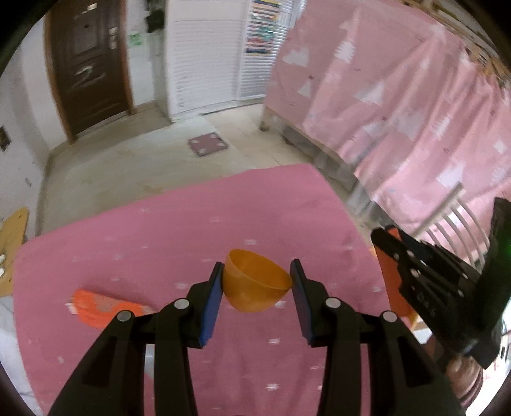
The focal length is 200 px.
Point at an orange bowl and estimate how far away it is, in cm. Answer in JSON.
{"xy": [255, 285], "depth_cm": 9.4}
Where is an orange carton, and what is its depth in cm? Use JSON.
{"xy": [102, 307], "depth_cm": 13.8}
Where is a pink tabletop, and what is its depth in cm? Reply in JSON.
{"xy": [160, 237], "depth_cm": 21.3}
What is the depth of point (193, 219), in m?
0.234
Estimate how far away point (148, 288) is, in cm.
17.9
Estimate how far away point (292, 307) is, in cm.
19.3
